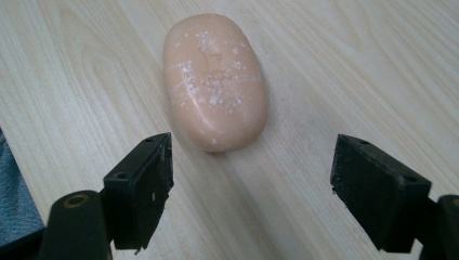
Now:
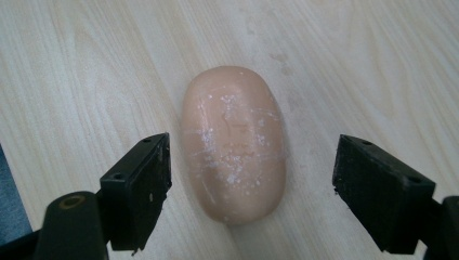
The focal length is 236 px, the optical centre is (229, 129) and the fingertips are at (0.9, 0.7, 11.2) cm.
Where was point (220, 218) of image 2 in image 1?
[208, 142]
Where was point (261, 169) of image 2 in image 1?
[240, 89]
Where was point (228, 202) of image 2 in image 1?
[214, 122]
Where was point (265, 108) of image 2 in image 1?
[238, 40]
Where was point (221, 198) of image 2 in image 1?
[206, 120]
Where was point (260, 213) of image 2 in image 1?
[246, 132]
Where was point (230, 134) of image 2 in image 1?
[208, 63]
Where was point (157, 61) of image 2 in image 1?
[137, 26]
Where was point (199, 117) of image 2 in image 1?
[178, 53]
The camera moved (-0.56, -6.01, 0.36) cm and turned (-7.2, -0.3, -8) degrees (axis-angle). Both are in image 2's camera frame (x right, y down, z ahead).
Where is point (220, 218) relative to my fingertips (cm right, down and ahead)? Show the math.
Same point in image 1: (208, 142)
Lens distortion: small
Without the rotation = (208, 142) rotated by (7.2, 0.3, 8) degrees = (210, 109)
Shift in y = 109 - 218 = -109 px
Pixels from centre = 109 - 129 = -20 px
Depth = (focal length · move down - pixels from centre · move ahead) / shift = (236 · (-6.01) - (-20) · 0.36) / (-109) = (-1418.36 - (-7.2)) / (-109) = -1411.16 / (-109) = 12.9 cm
Right of the camera = (x - centre x) · depth / focal length = (220 - 229) · 12.9 / 236 = -0.5 cm
Down from the camera = (y - centre y) · depth / focal length = (218 - 129) · 12.9 / 236 = 4.9 cm
From the fingertips = (right, down, depth) - fingertips = (-0.5, 4.9, 12.9) - (0.9, 0.7, 11.2) = (-1.4, 4.2, 1.7) cm
Would the fingertips close on that exact spot? no
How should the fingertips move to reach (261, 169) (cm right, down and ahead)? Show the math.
Same point in image 1: (240, 89)
Lens distortion: small
Without the rotation = (240, 89) rotated by (7.2, 0.3, 8) degrees = (249, 60)
Shift in y = 60 - 169 = -109 px
Pixels from centre = 60 - 129 = -69 px
Depth = (focal length · move down - pixels from centre · move ahead) / shift = (236 · (-6.01) - (-69) · 0.36) / (-109) = (-1418.36 - (-24.84)) / (-109) = -1393.52 / (-109) = 12.8 cm
Right of the camera = (x - centre x) · depth / focal length = (261 - 229) · 12.8 / 236 = 1.7 cm
Down from the camera = (y - centre y) · depth / focal length = (169 - 129) · 12.8 / 236 = 2.2 cm
From the fingertips = (right, down, depth) - fingertips = (1.7, 2.2, 12.8) - (0.9, 0.7, 11.2) = (0.8, 1.5, 1.6) cm
Would the fingertips close on that exact spot? no
